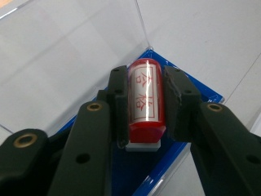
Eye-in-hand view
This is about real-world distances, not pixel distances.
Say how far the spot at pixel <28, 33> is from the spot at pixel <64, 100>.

Around 11.2 centimetres

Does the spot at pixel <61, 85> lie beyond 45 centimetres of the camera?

No

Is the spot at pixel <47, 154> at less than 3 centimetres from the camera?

No

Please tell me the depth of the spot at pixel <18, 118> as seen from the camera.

Around 16.9 centimetres

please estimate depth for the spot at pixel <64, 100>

Around 17.5 centimetres

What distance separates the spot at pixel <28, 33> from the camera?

Around 21.9 centimetres

